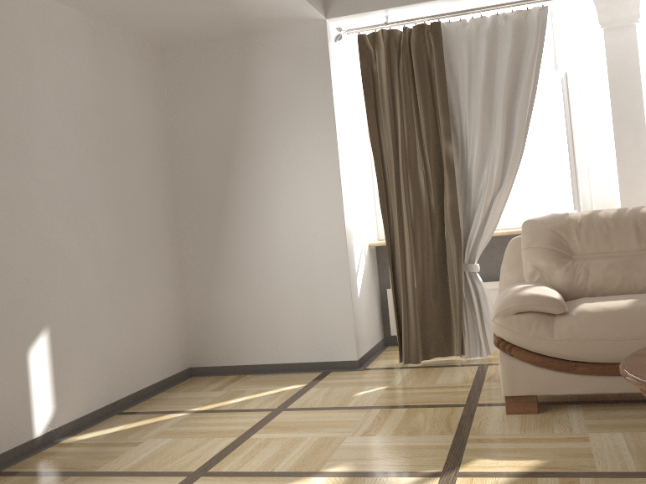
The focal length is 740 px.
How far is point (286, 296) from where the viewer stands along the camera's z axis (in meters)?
4.98

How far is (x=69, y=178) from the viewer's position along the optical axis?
13.1 ft

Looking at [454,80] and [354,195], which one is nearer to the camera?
[454,80]

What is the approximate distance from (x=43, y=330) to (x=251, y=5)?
2198 millimetres

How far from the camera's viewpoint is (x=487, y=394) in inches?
152

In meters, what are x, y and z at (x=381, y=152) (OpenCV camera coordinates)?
(0.39, -0.59, 4.91)

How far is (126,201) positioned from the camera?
14.9 feet

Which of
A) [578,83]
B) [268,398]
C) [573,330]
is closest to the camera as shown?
[573,330]

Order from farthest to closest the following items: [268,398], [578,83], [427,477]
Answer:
[578,83]
[268,398]
[427,477]

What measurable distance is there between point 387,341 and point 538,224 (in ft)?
6.50

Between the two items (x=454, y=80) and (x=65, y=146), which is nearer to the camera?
(x=65, y=146)

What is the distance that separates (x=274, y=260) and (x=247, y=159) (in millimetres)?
710

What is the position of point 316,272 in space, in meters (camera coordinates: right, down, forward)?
(-0.04, 0.20, 4.91)

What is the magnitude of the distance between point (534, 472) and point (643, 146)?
2933 millimetres

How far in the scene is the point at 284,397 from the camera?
4.24m

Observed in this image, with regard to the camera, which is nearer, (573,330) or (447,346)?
(573,330)

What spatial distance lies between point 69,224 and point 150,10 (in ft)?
4.44

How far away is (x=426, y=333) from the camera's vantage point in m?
4.88

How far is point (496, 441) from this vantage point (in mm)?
3060

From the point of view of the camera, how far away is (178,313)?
5.09 meters

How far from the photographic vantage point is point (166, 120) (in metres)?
5.14

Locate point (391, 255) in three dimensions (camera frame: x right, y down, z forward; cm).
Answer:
(46, 9, 495)

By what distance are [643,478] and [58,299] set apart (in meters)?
2.81
